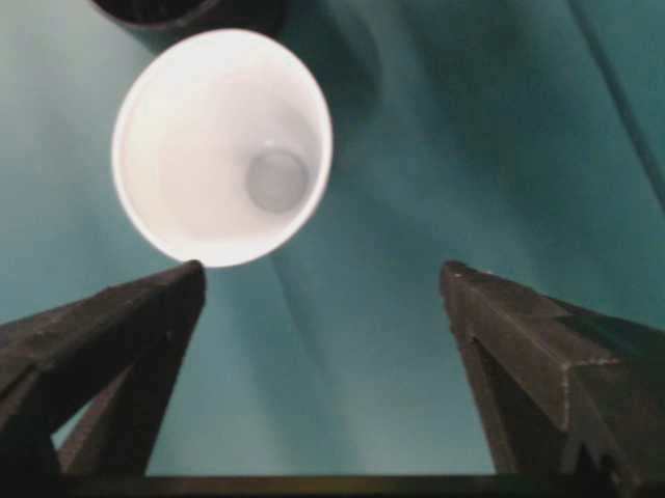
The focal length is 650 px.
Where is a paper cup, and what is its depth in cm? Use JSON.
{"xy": [220, 145], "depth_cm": 27.9}
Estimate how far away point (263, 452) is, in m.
0.296
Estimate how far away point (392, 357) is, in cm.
28.7
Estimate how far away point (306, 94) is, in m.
0.236
